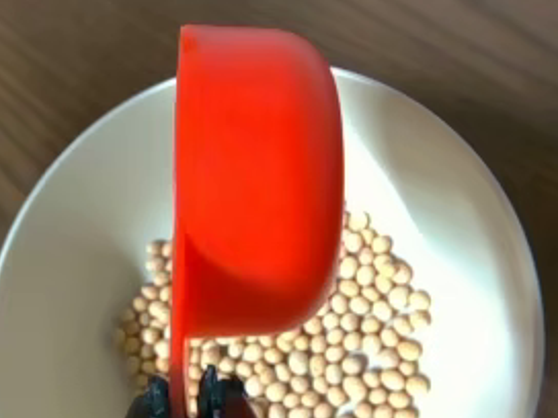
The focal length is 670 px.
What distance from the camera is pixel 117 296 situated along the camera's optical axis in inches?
10.31

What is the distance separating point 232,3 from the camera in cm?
36.6

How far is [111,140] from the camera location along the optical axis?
23.5 cm

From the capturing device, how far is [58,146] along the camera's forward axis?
35.7cm

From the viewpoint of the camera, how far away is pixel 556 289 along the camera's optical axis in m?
0.279

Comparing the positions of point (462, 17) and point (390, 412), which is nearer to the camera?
point (390, 412)

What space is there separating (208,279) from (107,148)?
0.154 m

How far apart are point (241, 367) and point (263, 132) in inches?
6.51

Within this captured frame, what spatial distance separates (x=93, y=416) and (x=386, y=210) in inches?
5.06

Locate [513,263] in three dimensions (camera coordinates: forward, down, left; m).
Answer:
(0.186, 0.014, -0.060)

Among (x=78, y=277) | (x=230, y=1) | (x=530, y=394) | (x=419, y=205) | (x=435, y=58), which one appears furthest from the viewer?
(x=230, y=1)

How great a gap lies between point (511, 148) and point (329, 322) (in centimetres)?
11.9

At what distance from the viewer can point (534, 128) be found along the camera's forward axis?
305 mm

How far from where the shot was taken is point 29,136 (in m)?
0.365

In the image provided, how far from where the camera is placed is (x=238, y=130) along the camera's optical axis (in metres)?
0.097

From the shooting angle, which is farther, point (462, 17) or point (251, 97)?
point (462, 17)

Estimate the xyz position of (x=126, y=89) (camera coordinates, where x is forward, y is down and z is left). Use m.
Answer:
(0.361, -0.067, 0.085)

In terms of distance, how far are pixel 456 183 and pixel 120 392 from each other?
0.473ft

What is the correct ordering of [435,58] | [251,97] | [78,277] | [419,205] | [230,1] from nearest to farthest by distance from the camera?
[251,97] → [419,205] → [78,277] → [435,58] → [230,1]

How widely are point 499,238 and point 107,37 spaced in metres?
0.268

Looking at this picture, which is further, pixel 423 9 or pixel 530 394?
pixel 423 9

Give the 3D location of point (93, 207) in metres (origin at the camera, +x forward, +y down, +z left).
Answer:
(0.245, 0.000, 0.071)

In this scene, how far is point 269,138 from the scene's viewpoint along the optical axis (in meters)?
0.098
